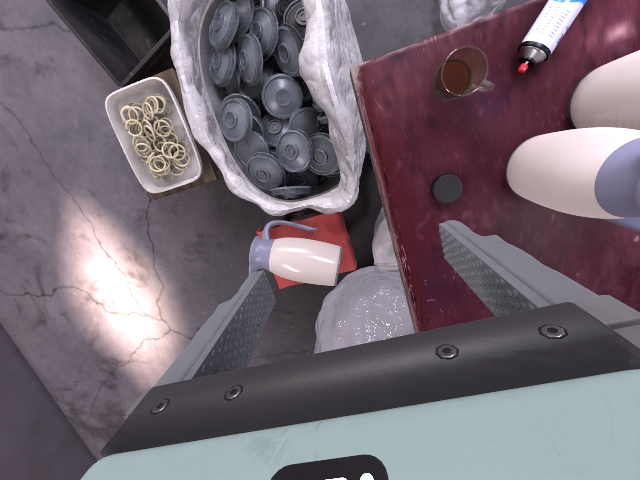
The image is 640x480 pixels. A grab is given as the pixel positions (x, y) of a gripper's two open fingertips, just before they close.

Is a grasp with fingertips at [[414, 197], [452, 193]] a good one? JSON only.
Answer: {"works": false, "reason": "finger_hits_object"}

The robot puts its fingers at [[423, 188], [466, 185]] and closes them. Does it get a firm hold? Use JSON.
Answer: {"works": true}

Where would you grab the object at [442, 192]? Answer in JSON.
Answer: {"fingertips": [[435, 204], [453, 169]]}

